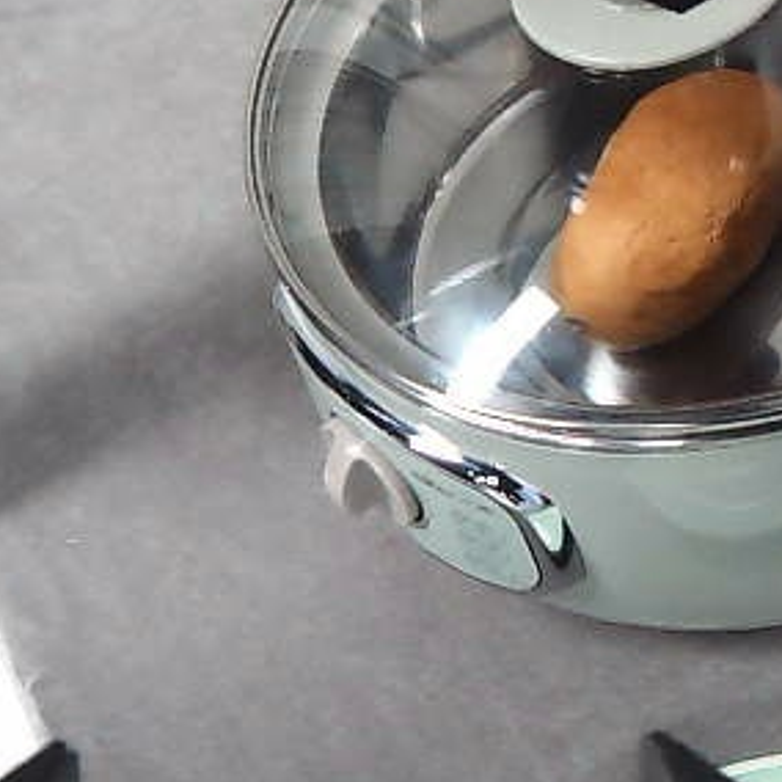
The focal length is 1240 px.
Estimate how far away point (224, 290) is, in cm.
52.3
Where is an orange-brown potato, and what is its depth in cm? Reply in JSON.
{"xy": [681, 210], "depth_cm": 35.2}
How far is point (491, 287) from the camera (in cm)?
43.5
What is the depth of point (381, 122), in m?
0.407
